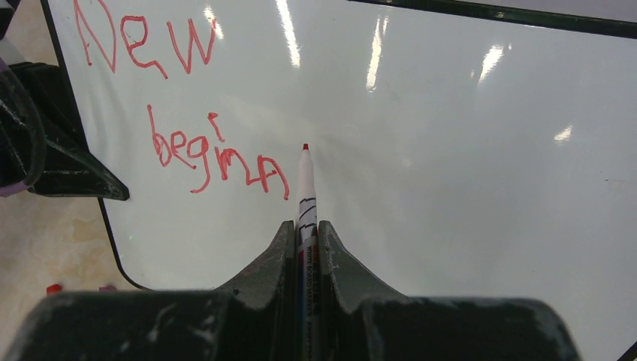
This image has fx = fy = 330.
(1) How far is point <18, 279> from where the picture was taken? Tell me briefly.
Solution: Maybe 38.0 cm.
(2) Depth to point <121, 196>, please. Tell me briefly.
Solution: 27.5 cm or so.
(3) Say the depth of point <60, 282>. Tell me briefly.
Solution: The depth is 37.3 cm.
(4) From the camera, how far is point <404, 271>? Tell me briefly.
Solution: Looks like 21.9 cm.
(5) What's the spatial distance between point <540, 109> and point <315, 171>? Tell me briefly.
Solution: About 12.1 cm.
(6) Can you tell how far point <540, 109> is from the camera? Tell me briefly.
Solution: 14.9 cm or so.
(7) Can you tell me which is farther away, point <396, 321> or point <315, 171>? Tell me briefly.
Solution: It would be point <315, 171>.
